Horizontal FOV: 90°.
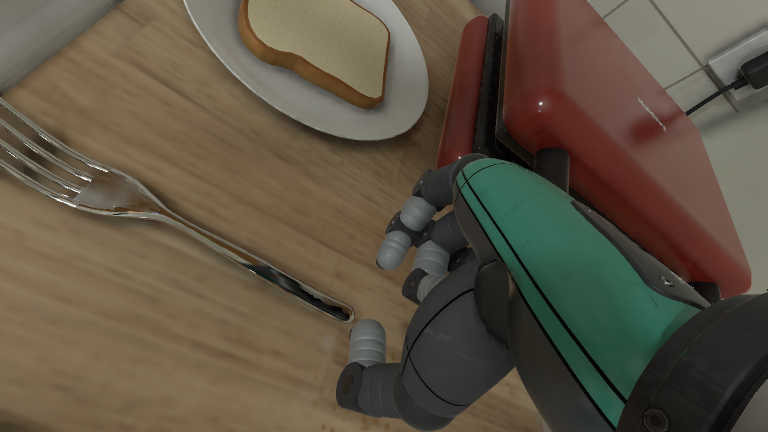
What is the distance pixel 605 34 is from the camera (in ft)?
1.16

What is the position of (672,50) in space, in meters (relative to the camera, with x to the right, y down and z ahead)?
(0.378, -0.217, 0.501)

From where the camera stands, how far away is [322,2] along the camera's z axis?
0.29m

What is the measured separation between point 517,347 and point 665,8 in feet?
1.86

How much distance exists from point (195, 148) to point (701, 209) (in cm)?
38.3

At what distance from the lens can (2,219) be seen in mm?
155

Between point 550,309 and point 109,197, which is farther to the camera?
point 109,197

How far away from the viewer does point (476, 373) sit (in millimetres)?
99

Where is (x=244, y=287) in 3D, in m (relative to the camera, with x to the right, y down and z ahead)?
(-0.073, 0.037, 0.200)

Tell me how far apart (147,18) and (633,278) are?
27.4cm

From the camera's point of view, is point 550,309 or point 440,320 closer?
point 550,309

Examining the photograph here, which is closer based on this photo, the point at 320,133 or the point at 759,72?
the point at 320,133

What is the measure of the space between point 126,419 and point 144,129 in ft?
0.45

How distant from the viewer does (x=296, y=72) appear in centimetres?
26.7

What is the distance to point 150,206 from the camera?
6.99 inches

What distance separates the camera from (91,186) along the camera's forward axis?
17.4 cm

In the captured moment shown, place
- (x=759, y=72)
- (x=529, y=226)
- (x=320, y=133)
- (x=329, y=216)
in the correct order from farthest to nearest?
(x=759, y=72) > (x=320, y=133) > (x=329, y=216) > (x=529, y=226)

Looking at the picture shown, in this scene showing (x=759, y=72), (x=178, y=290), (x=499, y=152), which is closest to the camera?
(x=178, y=290)

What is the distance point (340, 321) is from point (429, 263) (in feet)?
0.25

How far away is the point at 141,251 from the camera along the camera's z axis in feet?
0.59

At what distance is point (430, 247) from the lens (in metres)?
0.18

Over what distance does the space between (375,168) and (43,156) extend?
187 mm

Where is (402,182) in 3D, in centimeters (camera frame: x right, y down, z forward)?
(1.4, -2.6, 29.9)
